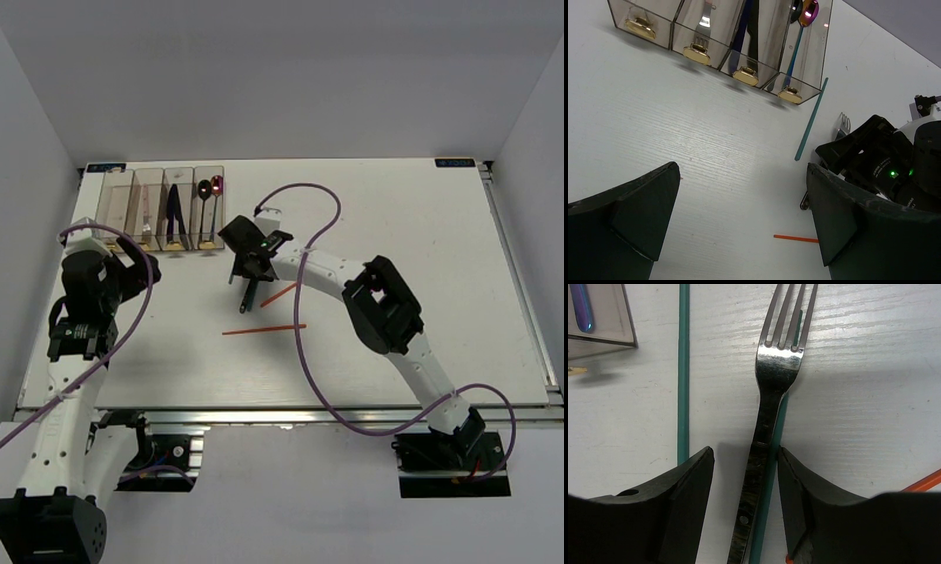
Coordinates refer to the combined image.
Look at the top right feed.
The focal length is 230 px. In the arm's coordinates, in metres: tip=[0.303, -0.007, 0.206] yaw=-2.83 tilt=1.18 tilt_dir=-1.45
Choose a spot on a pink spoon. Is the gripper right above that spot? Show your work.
Pink spoon: pixel (810, 10)
Going straight down, the gripper lands at: (690, 185)
Error right in the image ≈ 0.201 m
Error up in the image ≈ 0.345 m
Image right, in the arm's axes = (cos(yaw), sin(yaw)) = (cos(-2.83), sin(-2.83)) = (-0.952, -0.307)
Image up, in the arm's axes = (-sin(yaw), cos(yaw)) = (0.307, -0.952)
Move = error right * image right + error up * image up = 0.201 * (-0.952, -0.307) + 0.345 * (0.307, -0.952) = (-0.085, -0.390) m
New position = tip + move = (0.303, -0.007) + (-0.085, -0.390) = (0.218, -0.397) m
Length of the move = sqrt((-0.085)^2 + (-0.390)^2) = 0.399 m
Lined up (within 0.02 m)? 0.399 >= 0.02, so no
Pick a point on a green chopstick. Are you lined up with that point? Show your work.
Green chopstick: pixel (810, 122)
Going straight down, the gripper lands at: (690, 185)
Error right in the image ≈ 0.208 m
Error up in the image ≈ 0.120 m
Image right, in the arm's axes = (cos(yaw), sin(yaw)) = (cos(-2.83), sin(-2.83)) = (-0.952, -0.307)
Image up, in the arm's axes = (-sin(yaw), cos(yaw)) = (0.307, -0.952)
Move = error right * image right + error up * image up = 0.208 * (-0.952, -0.307) + 0.120 * (0.307, -0.952) = (-0.161, -0.178) m
New position = tip + move = (0.303, -0.007) + (-0.161, -0.178) = (0.142, -0.185) m
Length of the move = sqrt((-0.161)^2 + (-0.178)^2) = 0.240 m
Lined up (within 0.02 m)? 0.240 >= 0.02, so no
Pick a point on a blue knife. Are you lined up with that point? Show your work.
Blue knife: pixel (745, 23)
Going straight down, the gripper lands at: (690, 185)
Error right in the image ≈ 0.074 m
Error up in the image ≈ 0.286 m
Image right, in the arm's axes = (cos(yaw), sin(yaw)) = (cos(-2.83), sin(-2.83)) = (-0.952, -0.307)
Image up, in the arm's axes = (-sin(yaw), cos(yaw)) = (0.307, -0.952)
Move = error right * image right + error up * image up = 0.074 * (-0.952, -0.307) + 0.286 * (0.307, -0.952) = (0.017, -0.295) m
New position = tip + move = (0.303, -0.007) + (0.017, -0.295) = (0.320, -0.302) m
Length of the move = sqrt(0.017^2 + (-0.295)^2) = 0.295 m
Lined up (within 0.02 m)? 0.295 >= 0.02, so no
